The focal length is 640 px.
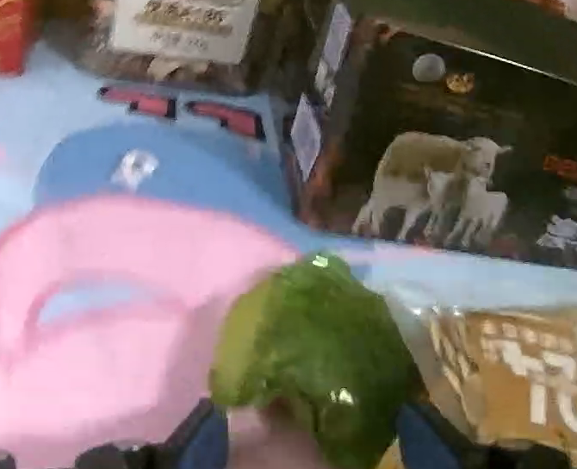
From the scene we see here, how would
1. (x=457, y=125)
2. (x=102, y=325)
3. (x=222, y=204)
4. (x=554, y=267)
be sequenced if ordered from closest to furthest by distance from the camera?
(x=102, y=325)
(x=457, y=125)
(x=222, y=204)
(x=554, y=267)

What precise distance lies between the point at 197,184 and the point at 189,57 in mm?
80

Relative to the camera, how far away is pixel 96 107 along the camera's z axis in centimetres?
26.8

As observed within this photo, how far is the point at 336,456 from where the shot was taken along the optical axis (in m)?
0.161

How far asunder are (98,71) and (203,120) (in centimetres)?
5.9

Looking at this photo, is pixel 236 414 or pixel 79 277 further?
pixel 79 277

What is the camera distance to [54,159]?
23.1 centimetres

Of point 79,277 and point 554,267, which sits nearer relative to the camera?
point 79,277

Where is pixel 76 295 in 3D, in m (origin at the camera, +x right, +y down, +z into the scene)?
(-0.063, 0.018, 0.183)

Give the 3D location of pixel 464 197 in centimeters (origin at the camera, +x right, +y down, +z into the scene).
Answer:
(6.6, -1.4, 23.6)

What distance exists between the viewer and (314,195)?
0.231 meters

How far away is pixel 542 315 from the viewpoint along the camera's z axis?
22.7 cm

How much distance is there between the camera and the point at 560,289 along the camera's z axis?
0.255 m

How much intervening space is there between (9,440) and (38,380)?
20 millimetres

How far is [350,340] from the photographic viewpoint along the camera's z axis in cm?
17.9

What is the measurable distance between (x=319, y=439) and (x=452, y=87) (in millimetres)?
121

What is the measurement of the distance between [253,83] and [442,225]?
0.408 feet

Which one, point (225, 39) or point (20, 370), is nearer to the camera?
point (20, 370)

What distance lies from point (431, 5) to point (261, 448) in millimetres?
175

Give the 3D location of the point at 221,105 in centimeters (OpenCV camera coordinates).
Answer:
(-3.2, -6.1, 29.7)

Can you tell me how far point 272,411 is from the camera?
0.171 metres

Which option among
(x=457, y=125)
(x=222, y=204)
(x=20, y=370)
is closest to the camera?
(x=20, y=370)

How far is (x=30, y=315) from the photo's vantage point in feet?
0.567
